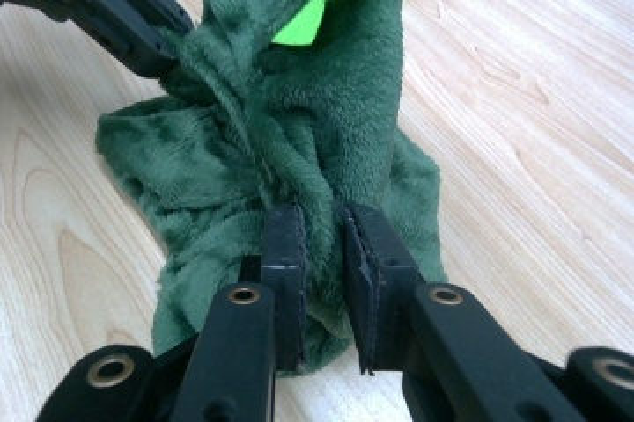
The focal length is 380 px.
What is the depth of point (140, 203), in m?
0.175
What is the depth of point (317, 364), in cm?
14.2
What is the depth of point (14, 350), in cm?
15.1
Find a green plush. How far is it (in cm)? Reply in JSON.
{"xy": [268, 134], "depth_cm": 12.0}
